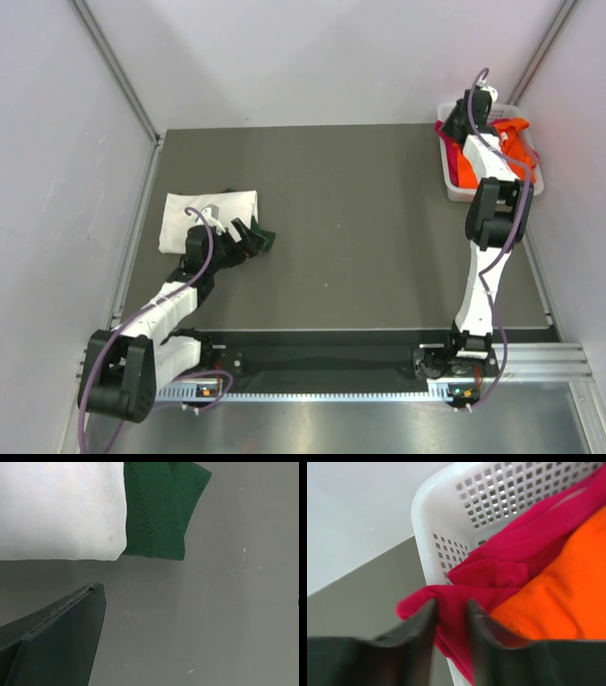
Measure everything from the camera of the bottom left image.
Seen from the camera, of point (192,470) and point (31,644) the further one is point (192,470).
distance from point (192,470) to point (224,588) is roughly 8 cm
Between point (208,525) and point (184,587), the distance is 4 cm.
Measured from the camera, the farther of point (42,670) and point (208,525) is point (208,525).
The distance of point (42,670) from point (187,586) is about 14 cm.
